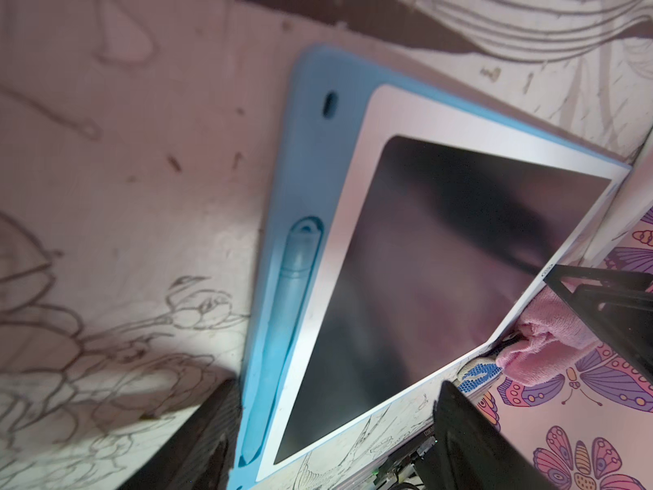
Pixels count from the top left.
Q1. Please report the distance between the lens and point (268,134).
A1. Approx. 53 mm.

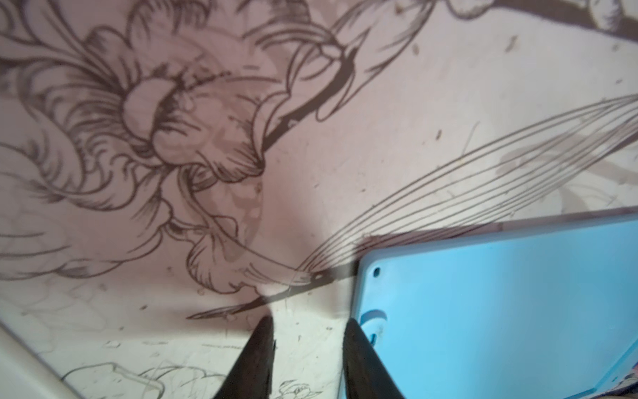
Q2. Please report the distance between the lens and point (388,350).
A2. Approx. 110 mm.

